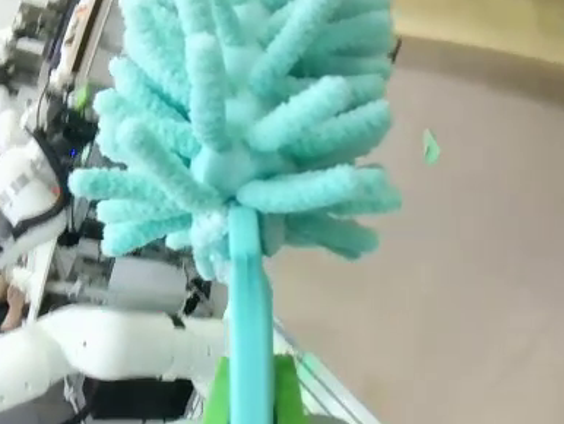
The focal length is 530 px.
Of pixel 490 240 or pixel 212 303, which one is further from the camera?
pixel 212 303

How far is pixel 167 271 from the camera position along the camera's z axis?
2.381m

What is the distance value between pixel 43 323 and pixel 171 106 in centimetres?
77.9

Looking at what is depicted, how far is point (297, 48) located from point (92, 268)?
242.6cm

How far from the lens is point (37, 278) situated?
209.7 centimetres

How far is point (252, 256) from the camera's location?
119mm

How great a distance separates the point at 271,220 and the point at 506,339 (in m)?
0.442

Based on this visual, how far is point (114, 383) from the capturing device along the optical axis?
2.122 meters

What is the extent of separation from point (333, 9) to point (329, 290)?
595mm

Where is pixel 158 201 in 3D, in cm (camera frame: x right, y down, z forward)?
(-3.1, -0.3, 13.1)

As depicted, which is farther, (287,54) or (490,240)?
(490,240)

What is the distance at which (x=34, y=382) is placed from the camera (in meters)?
0.713

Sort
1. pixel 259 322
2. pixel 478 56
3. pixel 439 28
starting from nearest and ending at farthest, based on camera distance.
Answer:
pixel 259 322 < pixel 439 28 < pixel 478 56

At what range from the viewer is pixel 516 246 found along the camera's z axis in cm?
49.9

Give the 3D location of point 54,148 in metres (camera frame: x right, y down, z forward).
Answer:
(-0.379, -0.112, 0.824)

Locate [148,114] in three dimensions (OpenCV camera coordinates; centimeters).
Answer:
(-3.3, -2.5, 12.9)

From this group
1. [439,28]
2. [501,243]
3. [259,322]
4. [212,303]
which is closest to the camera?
[259,322]

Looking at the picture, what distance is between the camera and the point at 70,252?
2.363m

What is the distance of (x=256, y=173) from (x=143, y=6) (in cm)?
5.7

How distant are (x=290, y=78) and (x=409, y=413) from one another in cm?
51.9

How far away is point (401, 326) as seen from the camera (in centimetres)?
59.3

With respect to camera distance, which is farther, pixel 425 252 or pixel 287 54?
pixel 425 252

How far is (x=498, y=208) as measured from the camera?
52.5 cm
